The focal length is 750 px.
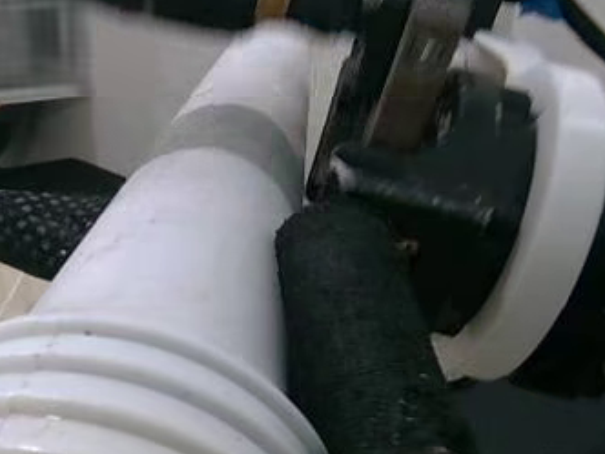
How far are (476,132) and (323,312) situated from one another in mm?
71

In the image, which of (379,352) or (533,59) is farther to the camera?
(533,59)

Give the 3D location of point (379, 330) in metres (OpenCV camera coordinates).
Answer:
(0.008, 0.011, 0.081)

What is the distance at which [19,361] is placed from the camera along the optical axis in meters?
0.072

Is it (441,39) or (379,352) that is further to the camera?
(441,39)

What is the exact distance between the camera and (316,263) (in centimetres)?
9.8

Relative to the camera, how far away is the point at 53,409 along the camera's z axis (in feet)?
0.221

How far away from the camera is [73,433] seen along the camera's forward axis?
6.6 cm

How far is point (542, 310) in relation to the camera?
14.5 cm

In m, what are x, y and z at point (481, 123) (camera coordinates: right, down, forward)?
(0.033, -0.019, 0.146)

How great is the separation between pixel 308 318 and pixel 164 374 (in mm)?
22

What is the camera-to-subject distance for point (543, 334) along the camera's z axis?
148 millimetres

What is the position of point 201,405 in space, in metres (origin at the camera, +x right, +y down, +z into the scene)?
(-0.010, 0.018, 0.072)

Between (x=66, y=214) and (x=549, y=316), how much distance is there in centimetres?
10.5

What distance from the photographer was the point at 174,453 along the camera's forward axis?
0.224ft

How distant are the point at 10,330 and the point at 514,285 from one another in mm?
96

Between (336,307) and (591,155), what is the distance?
7.8 centimetres

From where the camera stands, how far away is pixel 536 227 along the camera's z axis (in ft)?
0.456

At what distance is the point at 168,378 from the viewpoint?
0.072 m
